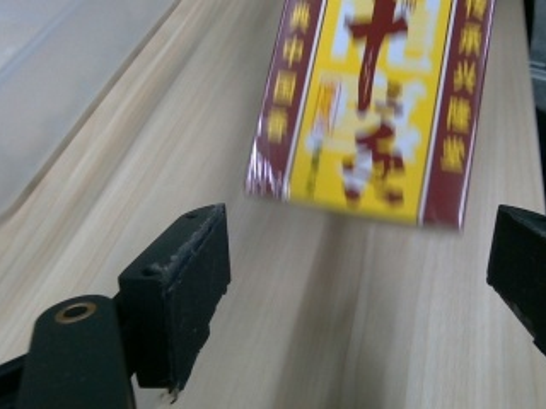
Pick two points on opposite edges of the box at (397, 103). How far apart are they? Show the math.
True size ≈ 5.8 cm
Opposite edges: (267, 85), (476, 115)
Size in the image = √((476 - 267)² + (115 - 85)²) = 211 px
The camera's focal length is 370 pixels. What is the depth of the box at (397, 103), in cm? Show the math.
Distance from the camera = focal length × true size / size in the image = 370 × 5.8 / 211 = 10.2 cm
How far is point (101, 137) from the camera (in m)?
0.184
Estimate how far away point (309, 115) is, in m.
0.102
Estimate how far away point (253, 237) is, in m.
0.164
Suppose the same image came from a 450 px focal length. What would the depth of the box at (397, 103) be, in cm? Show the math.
Distance from the camera = focal length × true size / size in the image = 450 × 5.8 / 211 = 12.4 cm
